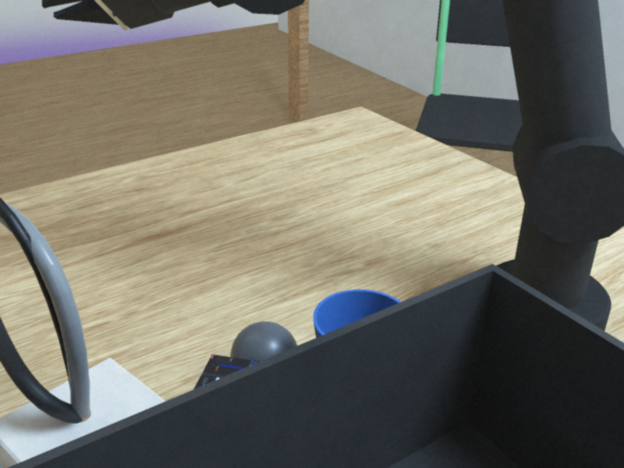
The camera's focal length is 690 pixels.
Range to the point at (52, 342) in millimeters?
737

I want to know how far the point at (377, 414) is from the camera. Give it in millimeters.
548

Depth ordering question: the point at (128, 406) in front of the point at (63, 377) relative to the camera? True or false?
True.

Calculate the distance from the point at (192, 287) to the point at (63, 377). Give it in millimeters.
191

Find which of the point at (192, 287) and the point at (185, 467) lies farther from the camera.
point at (192, 287)

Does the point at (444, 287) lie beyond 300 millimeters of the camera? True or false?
True.

